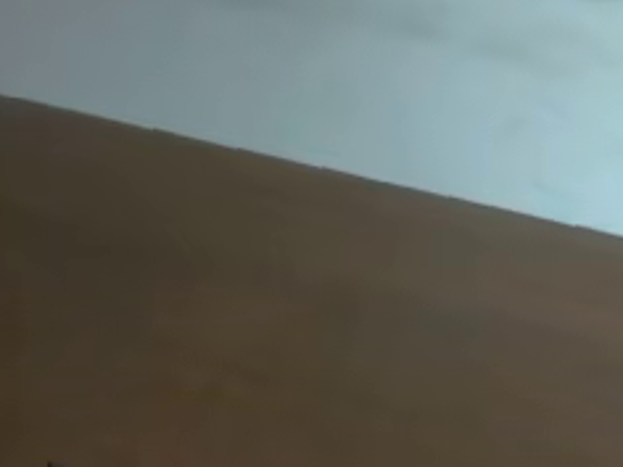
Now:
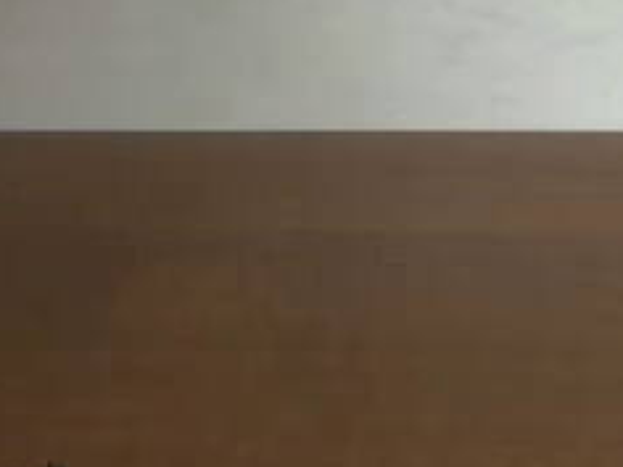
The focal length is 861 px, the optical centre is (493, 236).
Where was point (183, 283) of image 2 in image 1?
[211, 301]
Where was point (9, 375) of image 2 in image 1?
[29, 356]
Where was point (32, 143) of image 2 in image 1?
[87, 127]
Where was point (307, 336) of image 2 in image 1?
[322, 382]
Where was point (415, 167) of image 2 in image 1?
[450, 235]
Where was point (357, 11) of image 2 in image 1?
[427, 76]
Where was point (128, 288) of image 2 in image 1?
[157, 295]
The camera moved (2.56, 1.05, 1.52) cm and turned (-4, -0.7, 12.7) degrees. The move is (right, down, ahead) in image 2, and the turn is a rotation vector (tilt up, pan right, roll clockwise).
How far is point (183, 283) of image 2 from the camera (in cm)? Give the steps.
Match in image 1: (211, 301)
Lens distortion: small
With the camera's turn undone = (211, 301) rotated by (4, 0.7, -12.7) degrees = (238, 300)
Disparity in x = 238 - 183 = 55 px
Pixels from centre = 238 - 493 = -255 px
Depth = (focal length · move right - pixels from centre · move ahead) / disparity = (861 · 2.56 - (-255) · 1.52) / 55 = (2204.16 - (-387.6)) / 55 = 2591.76 / 55 = 47.1 cm
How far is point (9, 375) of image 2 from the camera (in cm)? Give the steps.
Match in image 1: (29, 356)
Lens distortion: small
With the camera's turn undone = (29, 356) rotated by (4, 0.7, -12.7) degrees = (78, 391)
Disparity in x = 78 - 9 = 69 px
Pixels from centre = 78 - 493 = -415 px
Depth = (focal length · move right - pixels from centre · move ahead) / disparity = (861 · 2.56 - (-415) · 1.52) / 69 = (2204.16 - (-630.8)) / 69 = 2834.96 / 69 = 41.1 cm
